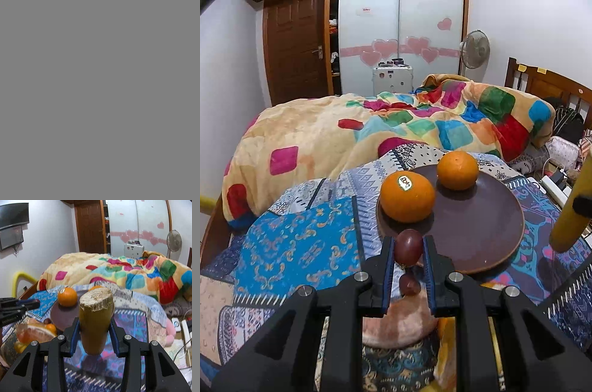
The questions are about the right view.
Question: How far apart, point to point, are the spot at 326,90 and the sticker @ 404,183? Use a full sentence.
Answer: The distance of the spot at 326,90 from the sticker @ 404,183 is about 245.5 centimetres.

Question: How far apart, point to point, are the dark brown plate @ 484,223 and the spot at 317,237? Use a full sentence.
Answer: The distance of the dark brown plate @ 484,223 from the spot at 317,237 is about 21.7 centimetres.

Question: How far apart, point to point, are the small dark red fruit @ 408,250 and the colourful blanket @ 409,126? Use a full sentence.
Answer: The distance of the small dark red fruit @ 408,250 from the colourful blanket @ 409,126 is about 49.7 centimetres.

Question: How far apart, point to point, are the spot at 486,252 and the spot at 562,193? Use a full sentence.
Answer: The distance of the spot at 486,252 from the spot at 562,193 is about 56.8 centimetres.

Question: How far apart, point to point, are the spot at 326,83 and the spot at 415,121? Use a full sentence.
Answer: The distance of the spot at 326,83 from the spot at 415,121 is about 152.6 centimetres.

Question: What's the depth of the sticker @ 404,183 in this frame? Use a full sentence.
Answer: The depth of the sticker @ 404,183 is 19.5 centimetres.

